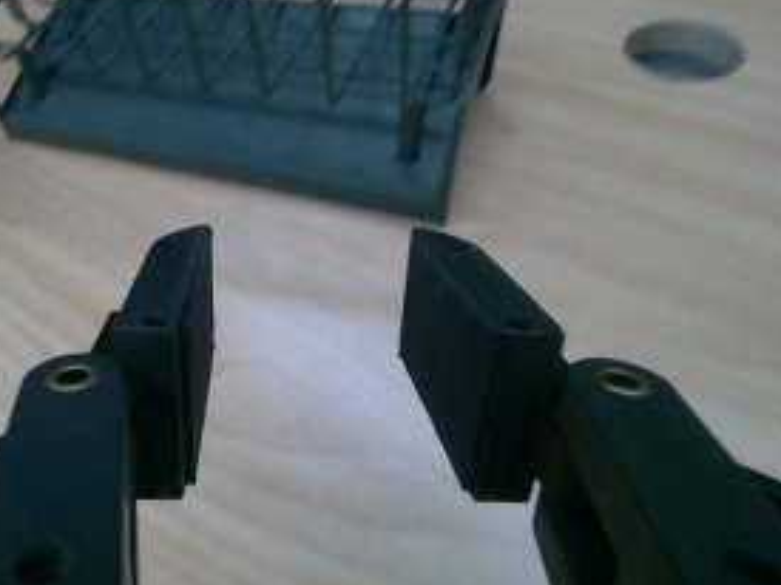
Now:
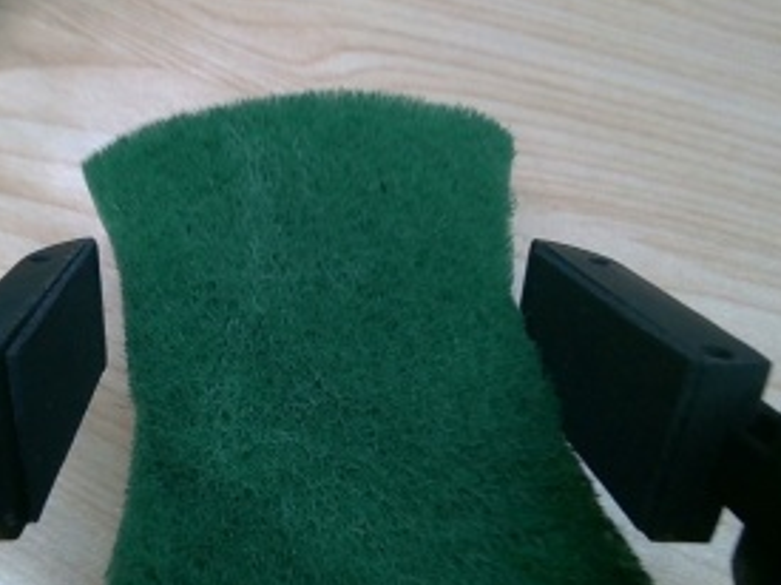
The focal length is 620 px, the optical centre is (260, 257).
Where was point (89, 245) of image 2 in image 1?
on the gripper
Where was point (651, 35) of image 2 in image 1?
out of view
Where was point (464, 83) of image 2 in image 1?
out of view
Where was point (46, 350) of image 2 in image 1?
on the gripper
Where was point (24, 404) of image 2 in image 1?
on the gripper
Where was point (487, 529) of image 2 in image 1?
out of view
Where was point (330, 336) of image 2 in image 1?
out of view
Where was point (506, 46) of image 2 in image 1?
out of view
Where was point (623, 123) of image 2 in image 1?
out of view
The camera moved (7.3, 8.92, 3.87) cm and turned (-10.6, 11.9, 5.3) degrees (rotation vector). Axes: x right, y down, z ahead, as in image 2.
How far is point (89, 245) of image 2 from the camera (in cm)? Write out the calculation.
Match in image 1: it moves with the camera, so can't triangulate
Depth by eye ~ 9.4 cm
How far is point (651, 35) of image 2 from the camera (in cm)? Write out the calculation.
Match in image 1: out of view, so can't triangulate
Depth by eye ~ 15.5 cm
